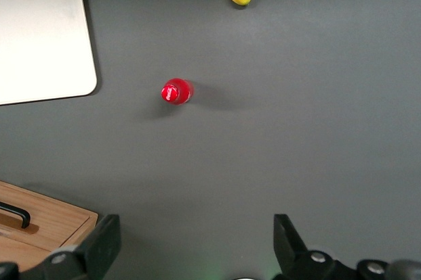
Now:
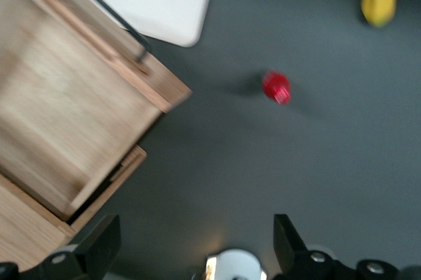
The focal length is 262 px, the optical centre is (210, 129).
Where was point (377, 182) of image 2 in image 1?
[332, 144]
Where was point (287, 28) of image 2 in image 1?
[175, 39]
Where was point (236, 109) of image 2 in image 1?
[165, 132]
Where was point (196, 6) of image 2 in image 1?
[86, 54]
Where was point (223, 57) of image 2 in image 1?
[130, 88]
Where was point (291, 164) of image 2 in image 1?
[243, 163]
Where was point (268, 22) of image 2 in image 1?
[156, 41]
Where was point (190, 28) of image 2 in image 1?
[90, 75]
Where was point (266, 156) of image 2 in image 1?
[215, 165]
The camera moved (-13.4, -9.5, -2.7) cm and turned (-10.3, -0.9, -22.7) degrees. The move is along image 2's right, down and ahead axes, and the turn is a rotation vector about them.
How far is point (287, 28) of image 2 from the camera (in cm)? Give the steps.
In image 1: (175, 39)
Lens distortion: small
Corrected for the turn = (175, 39) rotated by (10.3, 0.9, 22.7) degrees = (227, -23)
Parallax in x = 227 - 287 = -60 px
Pixels from centre = 227 - 210 = 17 px
Depth = (focal length · move right - pixels from centre · move ahead) / parallax = (262 · (-13.4) - 17 · (-2.7)) / (-60) = (-3510.8 - (-45.9)) / (-60) = -3464.9 / (-60) = 57.7 cm
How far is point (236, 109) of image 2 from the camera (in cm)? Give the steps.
In image 1: (165, 132)
Lens distortion: small
Corrected for the turn = (165, 132) rotated by (10.3, 0.9, 22.7) degrees = (180, 69)
Parallax in x = 180 - 236 = -56 px
Pixels from centre = 180 - 210 = -30 px
Depth = (focal length · move right - pixels from centre · move ahead) / parallax = (262 · (-13.4) - (-30) · (-2.7)) / (-56) = (-3510.8 - 81) / (-56) = -3591.8 / (-56) = 64.1 cm
